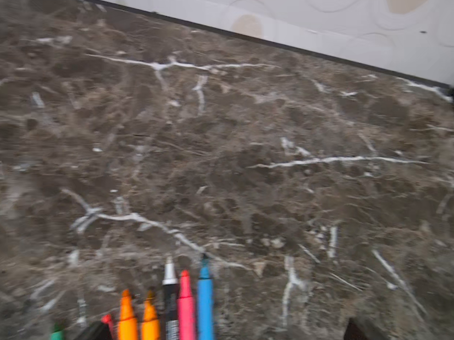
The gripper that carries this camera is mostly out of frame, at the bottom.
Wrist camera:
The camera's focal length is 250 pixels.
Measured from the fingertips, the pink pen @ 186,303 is 160 mm away.
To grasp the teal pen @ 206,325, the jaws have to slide left.
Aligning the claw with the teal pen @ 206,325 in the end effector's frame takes 22 mm left and 123 mm down.
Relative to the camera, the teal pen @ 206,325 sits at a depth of 236 mm.
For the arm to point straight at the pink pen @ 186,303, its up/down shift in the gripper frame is 110 mm down.
